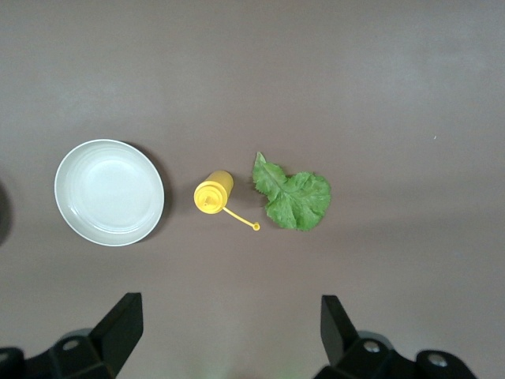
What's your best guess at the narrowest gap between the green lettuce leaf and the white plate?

16 cm.

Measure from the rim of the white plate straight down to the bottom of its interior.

2 cm.

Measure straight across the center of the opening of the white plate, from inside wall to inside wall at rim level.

19 cm.

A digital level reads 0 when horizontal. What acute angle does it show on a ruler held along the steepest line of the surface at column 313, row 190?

7 degrees.

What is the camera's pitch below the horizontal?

78 degrees.

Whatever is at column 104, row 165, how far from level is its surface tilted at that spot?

4 degrees.

